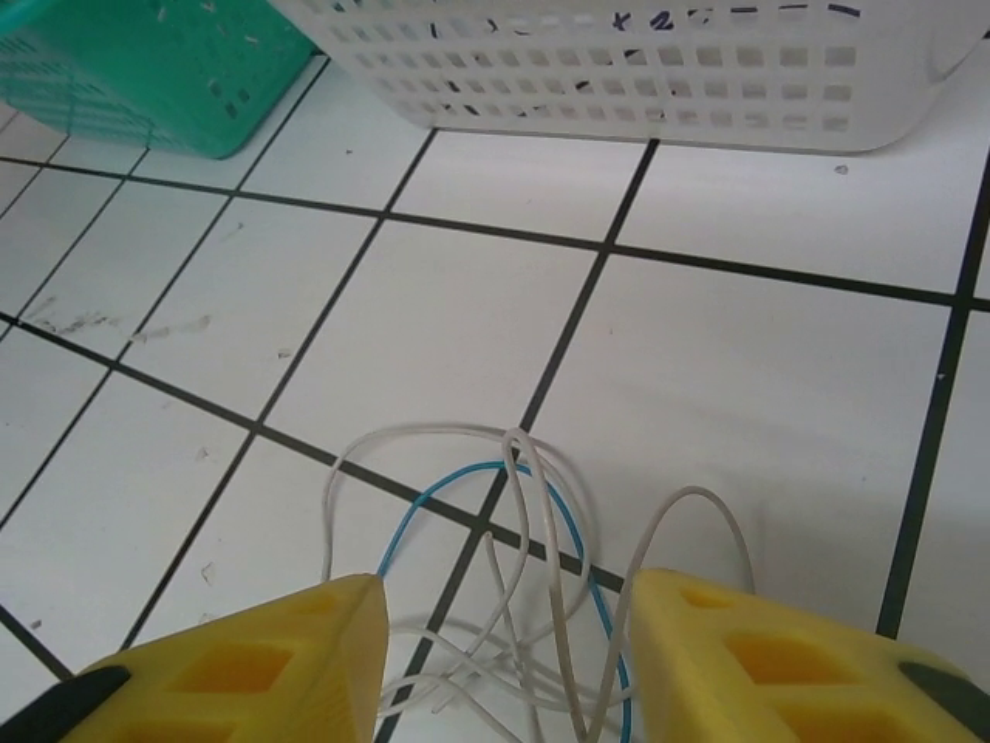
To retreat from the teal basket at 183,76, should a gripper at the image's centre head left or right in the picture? right
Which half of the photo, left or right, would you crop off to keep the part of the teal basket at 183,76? right
